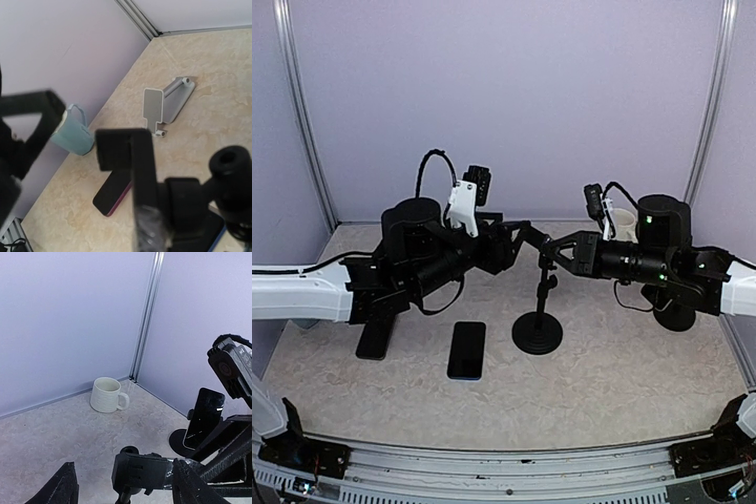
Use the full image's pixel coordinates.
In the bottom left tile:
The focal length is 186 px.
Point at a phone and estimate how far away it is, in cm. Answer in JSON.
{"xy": [206, 412], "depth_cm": 39.7}
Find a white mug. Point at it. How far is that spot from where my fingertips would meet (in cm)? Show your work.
Where the fingertips would meet: at (124, 470), depth: about 9.4 cm
White mug: at (107, 395), depth: about 57.8 cm
Ahead = object depth - fingertip depth = 57.8 - 9.4 = 48.4 cm
Right of the fingertips: about -4.8 cm
Down from the fingertips: about 0.2 cm
Straight-line distance = sqrt(ahead^2 + right^2 + down^2) = sqrt(48.4^2 + (-4.8)^2 + 0.2^2) = 48.6 cm
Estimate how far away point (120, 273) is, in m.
0.585
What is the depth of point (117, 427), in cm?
56.1
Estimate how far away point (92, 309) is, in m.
0.586
